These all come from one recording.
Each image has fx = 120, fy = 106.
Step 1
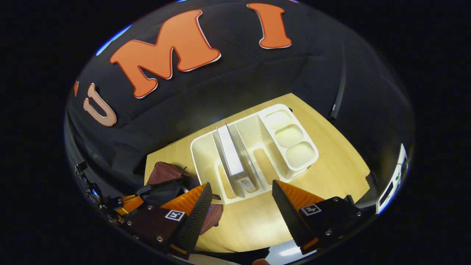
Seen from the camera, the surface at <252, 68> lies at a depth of 41.0 cm.
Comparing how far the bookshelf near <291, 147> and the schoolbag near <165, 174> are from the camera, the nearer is the bookshelf.
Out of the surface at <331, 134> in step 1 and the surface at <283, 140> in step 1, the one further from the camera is the surface at <331, 134> in step 1.
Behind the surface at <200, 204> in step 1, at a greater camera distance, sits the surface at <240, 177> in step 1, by 14.0 cm.
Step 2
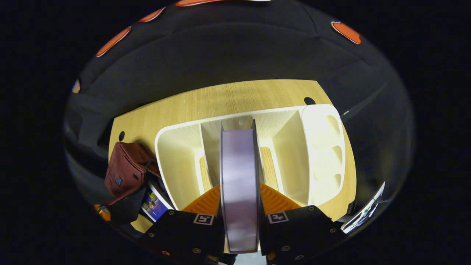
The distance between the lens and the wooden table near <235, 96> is 40.4 cm.
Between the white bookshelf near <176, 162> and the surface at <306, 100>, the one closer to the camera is the white bookshelf near <176, 162>.
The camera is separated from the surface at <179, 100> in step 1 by 42.7 cm.
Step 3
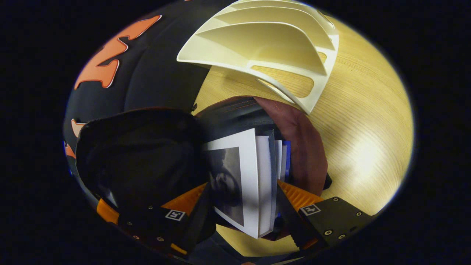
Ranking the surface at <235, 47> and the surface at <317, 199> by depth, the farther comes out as the surface at <235, 47>.
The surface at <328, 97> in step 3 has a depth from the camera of 13.5 cm.
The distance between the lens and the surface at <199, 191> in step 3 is 10.8 cm.
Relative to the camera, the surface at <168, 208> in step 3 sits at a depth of 6.4 cm.
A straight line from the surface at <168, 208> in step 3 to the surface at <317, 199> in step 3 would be 12.0 cm long.
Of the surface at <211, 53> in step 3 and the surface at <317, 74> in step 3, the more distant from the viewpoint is the surface at <211, 53> in step 3.
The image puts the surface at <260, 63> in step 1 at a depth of 39.4 cm.
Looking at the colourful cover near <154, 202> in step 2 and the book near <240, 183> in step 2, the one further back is the colourful cover.
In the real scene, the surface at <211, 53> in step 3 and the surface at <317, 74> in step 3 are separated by 22.4 cm, point to point.
